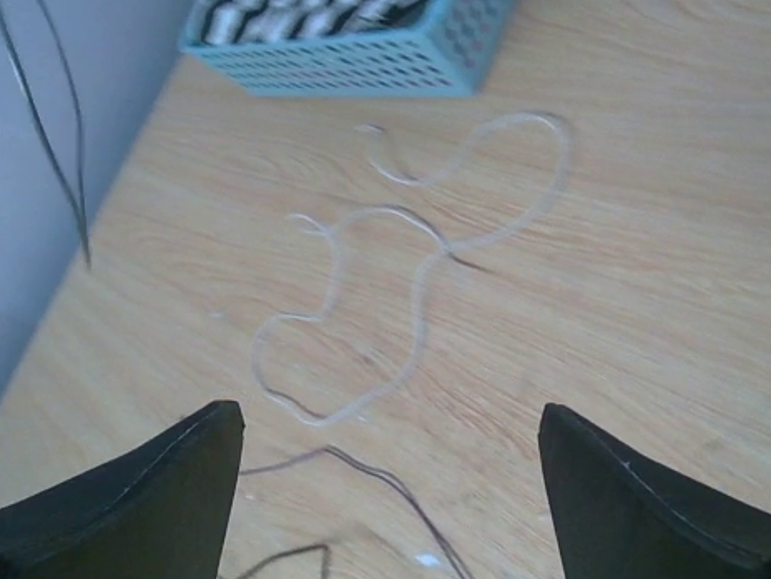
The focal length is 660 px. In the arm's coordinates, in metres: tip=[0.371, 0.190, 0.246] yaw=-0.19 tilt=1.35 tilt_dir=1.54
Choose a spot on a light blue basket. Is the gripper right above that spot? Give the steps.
Light blue basket: at (441, 57)
Where the gripper would land: (663, 535)
Offset right in the image ≈ -0.081 m
Offset up in the image ≈ 0.312 m
Image right, in the arm's axes = (cos(yaw), sin(yaw)) = (cos(-0.19), sin(-0.19)) = (0.982, -0.189)
Image up, in the arm's axes = (-sin(yaw), cos(yaw)) = (0.189, 0.982)
Move = offset right × image right + offset up × image up = -0.081 × (0.982, -0.189) + 0.312 × (0.189, 0.982) = (-0.021, 0.322) m
Goal = tip + move = (0.371, 0.190) + (-0.021, 0.322) = (0.350, 0.512) m
Length of the move = √((-0.021)² + 0.322²) = 0.323 m
Lined up (within 0.02 m)? 0.323 ≥ 0.02, so no
